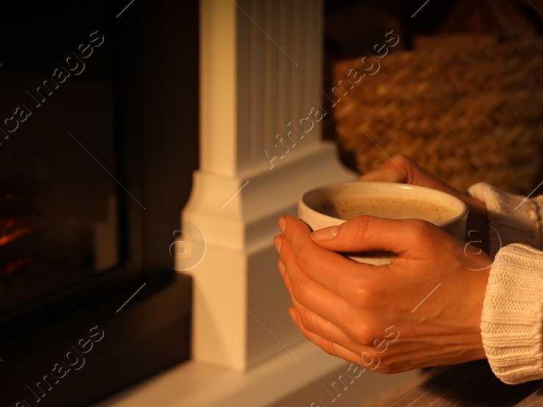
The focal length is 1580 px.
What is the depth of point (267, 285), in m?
1.540
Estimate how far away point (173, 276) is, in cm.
152.8
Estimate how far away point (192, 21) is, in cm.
143.8
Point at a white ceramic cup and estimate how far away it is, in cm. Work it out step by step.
Pixel: (384, 192)
Opposite edges: (297, 206), (468, 212)
Size in pixels = sqrt((468 - 297)^2 + (212 - 206)^2) = 171 px
Actual size ≈ 11.1 cm
Depth = focal length * actual size / size in pixels = 1580 * 11.1 / 171 = 102.6 cm
